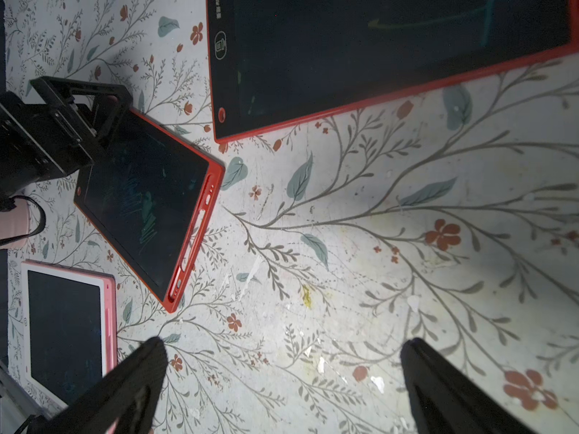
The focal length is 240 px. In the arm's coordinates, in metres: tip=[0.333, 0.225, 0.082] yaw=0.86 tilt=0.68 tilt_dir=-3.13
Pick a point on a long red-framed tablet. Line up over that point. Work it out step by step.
Long red-framed tablet: at (145, 195)
Going straight down, the gripper lands at: (341, 300)
Error right in the image ≈ -0.197 m
Error up in the image ≈ 0.071 m
Image right, in the arm's axes = (cos(yaw), sin(yaw)) = (cos(0.86), sin(0.86)) = (0.652, 0.758)
Image up, in the arm's axes = (-sin(yaw), cos(yaw)) = (-0.758, 0.652)
Move = error right × image right + error up × image up = -0.197 × (0.652, 0.758) + 0.071 × (-0.758, 0.652) = (-0.182, -0.103) m
Target = tip + move = (0.333, 0.225) + (-0.182, -0.103) = (0.151, 0.122) m
Length of the move = √((-0.182)² + (-0.103)²) = 0.209 m
Lined up before moving (within 0.02 m)? 0.209 ≥ 0.02, so no
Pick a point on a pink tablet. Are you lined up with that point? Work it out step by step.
Pink tablet: at (70, 345)
Going straight down, the gripper lands at: (341, 300)
Error right in the image ≈ -0.372 m
Error up in the image ≈ -0.112 m
Image right, in the arm's axes = (cos(yaw), sin(yaw)) = (cos(0.86), sin(0.86)) = (0.652, 0.758)
Image up, in the arm's axes = (-sin(yaw), cos(yaw)) = (-0.758, 0.652)
Move = error right × image right + error up × image up = -0.372 × (0.652, 0.758) + (-0.112) × (-0.758, 0.652) = (-0.158, -0.355) m
Target = tip + move = (0.333, 0.225) + (-0.158, -0.355) = (0.175, -0.130) m
Length of the move = √((-0.158)² + (-0.355)²) = 0.389 m
Lined up (within 0.02 m)? 0.389 ≥ 0.02, so no
